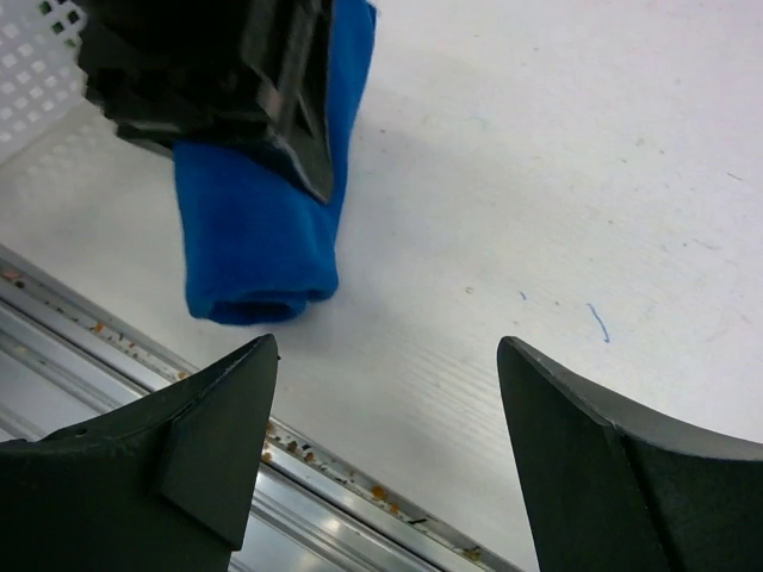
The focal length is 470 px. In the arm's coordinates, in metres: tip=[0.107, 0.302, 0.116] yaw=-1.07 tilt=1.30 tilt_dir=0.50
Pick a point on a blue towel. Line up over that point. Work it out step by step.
Blue towel: at (258, 237)
Going straight down, the gripper lands at: (391, 411)
Gap right in the image ≈ -0.053 m
Gap up in the image ≈ 0.054 m
Image right, in the arm's axes = (cos(yaw), sin(yaw)) = (cos(-1.07), sin(-1.07)) = (0.480, -0.877)
Image up, in the arm's axes = (-sin(yaw), cos(yaw)) = (0.877, 0.480)
Move = gap right · image right + gap up · image up = -0.053 · (0.480, -0.877) + 0.054 · (0.877, 0.480) = (0.022, 0.072) m
Target = tip + move = (0.107, 0.302) + (0.022, 0.072) = (0.129, 0.374) m
Length of the move = √(0.022² + 0.072²) = 0.075 m
Lined up before the move (within 0.02 m)? 0.075 ≥ 0.02, so no
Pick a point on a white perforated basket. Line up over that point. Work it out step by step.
White perforated basket: at (41, 76)
Going straight down, the gripper lands at: (391, 411)
Gap right in the image ≈ -0.201 m
Gap up in the image ≈ 0.180 m
Image right, in the arm's axes = (cos(yaw), sin(yaw)) = (cos(-1.07), sin(-1.07)) = (0.480, -0.877)
Image up, in the arm's axes = (-sin(yaw), cos(yaw)) = (0.877, 0.480)
Move = gap right · image right + gap up · image up = -0.201 · (0.480, -0.877) + 0.180 · (0.877, 0.480) = (0.061, 0.263) m
Target = tip + move = (0.107, 0.302) + (0.061, 0.263) = (0.168, 0.565) m
Length of the move = √(0.061² + 0.263²) = 0.270 m
Lined up before the move (within 0.02 m)? 0.270 ≥ 0.02, so no
